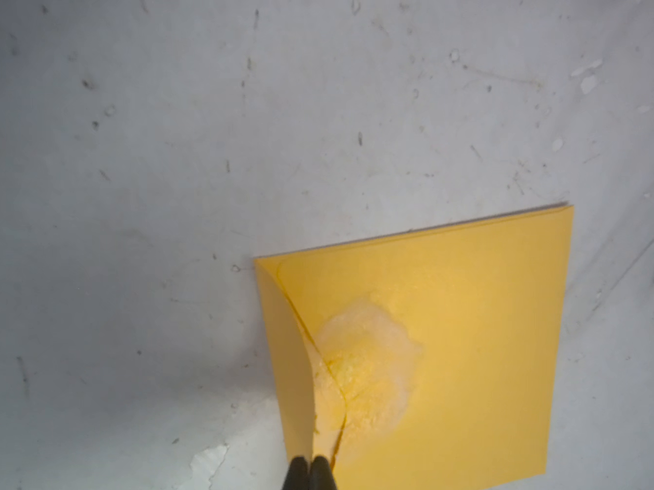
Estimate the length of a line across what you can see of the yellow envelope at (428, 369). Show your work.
True span ≈ 11.1 cm
Edges: (277, 395), (557, 347)
Span in the image = √((557 − 277)² + (395 − 347)²) = 284 px
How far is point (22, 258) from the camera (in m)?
0.089
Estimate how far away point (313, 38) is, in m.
0.087
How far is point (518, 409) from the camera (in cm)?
13.6
